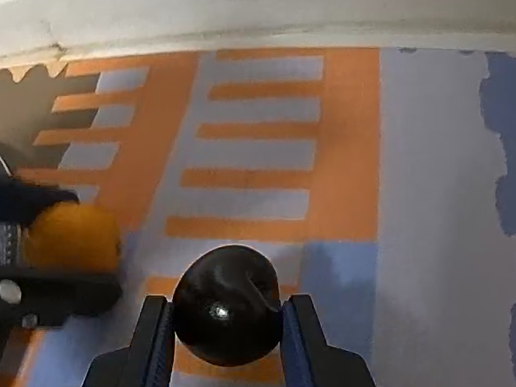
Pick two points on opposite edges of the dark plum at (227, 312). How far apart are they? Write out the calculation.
Actual size ≈ 3.1 cm
Edges: (227, 245), (227, 367)
Apparent size = 367 − 245 = 122 px
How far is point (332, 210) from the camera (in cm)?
17.8
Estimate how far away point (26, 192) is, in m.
0.166
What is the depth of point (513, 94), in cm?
19.2
